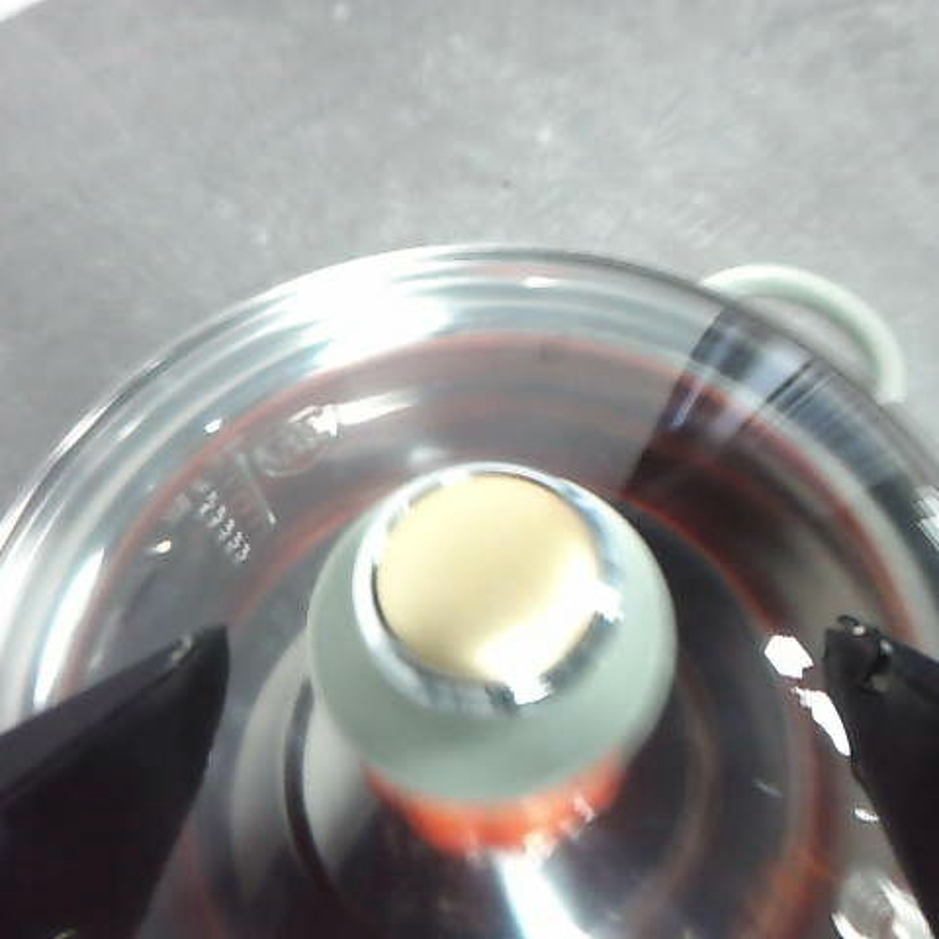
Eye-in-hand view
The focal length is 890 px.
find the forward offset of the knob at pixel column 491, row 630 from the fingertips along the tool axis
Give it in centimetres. 1.5 cm
